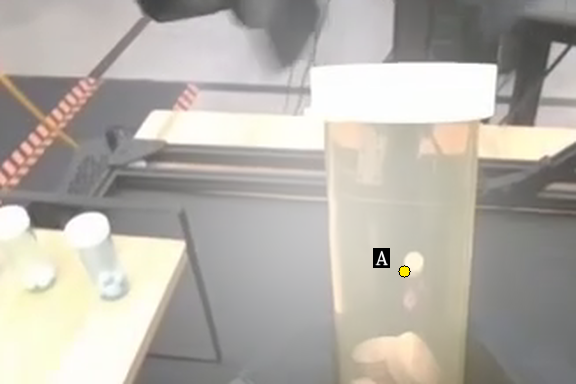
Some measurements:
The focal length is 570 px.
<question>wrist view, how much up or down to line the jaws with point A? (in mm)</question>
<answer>In the end effector frame, the vertical misalignment between the approach axis and point A is 21 millimetres up.</answer>
